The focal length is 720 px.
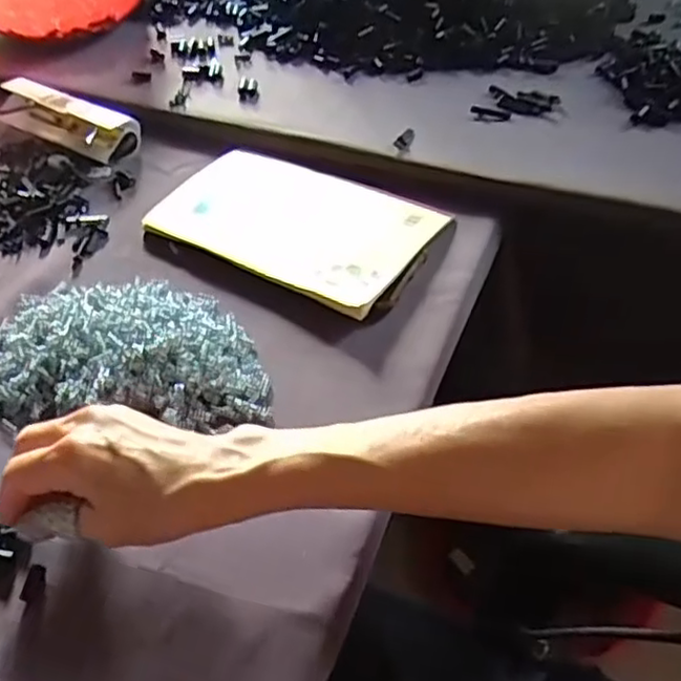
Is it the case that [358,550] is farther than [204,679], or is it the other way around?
[358,550]

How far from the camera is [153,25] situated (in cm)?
82.0

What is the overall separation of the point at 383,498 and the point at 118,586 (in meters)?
0.150

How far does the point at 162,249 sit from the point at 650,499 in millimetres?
391

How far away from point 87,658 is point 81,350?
0.197 metres

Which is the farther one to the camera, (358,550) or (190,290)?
(190,290)

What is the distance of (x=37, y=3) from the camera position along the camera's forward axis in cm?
72.5

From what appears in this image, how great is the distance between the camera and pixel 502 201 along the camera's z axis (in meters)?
0.608

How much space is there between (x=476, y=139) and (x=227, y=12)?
0.385 meters

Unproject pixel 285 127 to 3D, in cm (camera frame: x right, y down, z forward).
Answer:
(-5.0, -19.4, 65.4)

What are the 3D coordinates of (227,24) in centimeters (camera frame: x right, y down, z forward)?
(-13.0, -36.0, 81.2)

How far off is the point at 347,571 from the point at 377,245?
26.2cm

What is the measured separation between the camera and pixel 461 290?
527 millimetres

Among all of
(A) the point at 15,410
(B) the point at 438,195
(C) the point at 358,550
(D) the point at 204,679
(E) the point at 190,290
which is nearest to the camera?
(D) the point at 204,679

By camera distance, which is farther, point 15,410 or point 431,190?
point 431,190

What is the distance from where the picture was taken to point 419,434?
1.149 ft

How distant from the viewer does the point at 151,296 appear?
0.503 m

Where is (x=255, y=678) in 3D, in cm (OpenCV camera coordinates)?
(-4.0, 16.0, 33.5)

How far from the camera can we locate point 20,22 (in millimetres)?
751

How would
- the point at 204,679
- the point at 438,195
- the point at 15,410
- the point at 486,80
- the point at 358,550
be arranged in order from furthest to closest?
the point at 486,80
the point at 438,195
the point at 15,410
the point at 358,550
the point at 204,679

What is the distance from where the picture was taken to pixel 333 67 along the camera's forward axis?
735mm

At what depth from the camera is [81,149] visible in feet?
2.137

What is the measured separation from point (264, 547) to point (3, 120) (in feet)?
1.793
